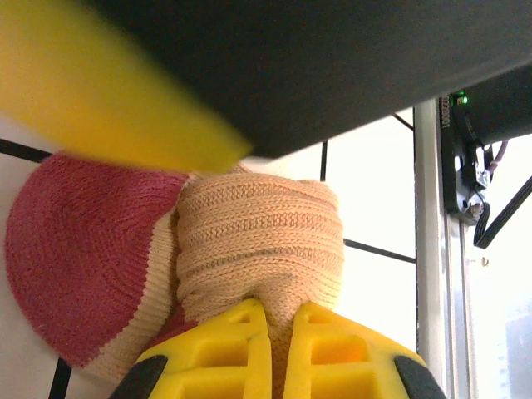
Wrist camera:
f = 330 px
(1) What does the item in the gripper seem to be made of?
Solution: It seems to be made of knitted fabric.
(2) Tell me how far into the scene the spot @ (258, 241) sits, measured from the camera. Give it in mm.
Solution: About 88 mm.
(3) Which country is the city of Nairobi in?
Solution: Kenya
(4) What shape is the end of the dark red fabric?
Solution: The end of the dark red fabric is rounded.
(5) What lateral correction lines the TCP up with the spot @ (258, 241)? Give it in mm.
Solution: Left 3 mm.
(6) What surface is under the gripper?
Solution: It is a white surface divided by dark lines, like tiles.
